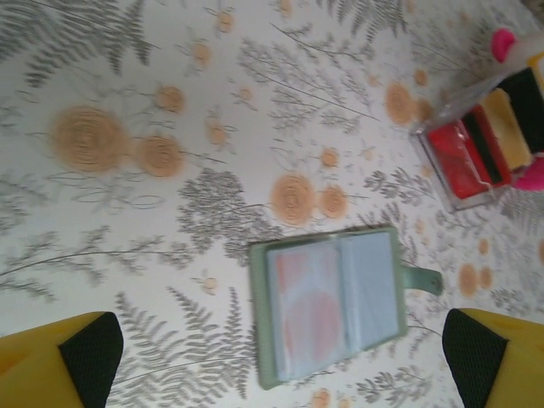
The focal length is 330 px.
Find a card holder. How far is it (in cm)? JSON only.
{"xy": [327, 302], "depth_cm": 26.0}
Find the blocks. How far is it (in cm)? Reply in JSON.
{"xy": [476, 144], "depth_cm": 33.8}
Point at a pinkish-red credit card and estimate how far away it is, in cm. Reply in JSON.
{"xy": [299, 297], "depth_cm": 24.7}
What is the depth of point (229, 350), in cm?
22.7
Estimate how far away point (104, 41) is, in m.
0.20
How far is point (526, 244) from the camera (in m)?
0.47
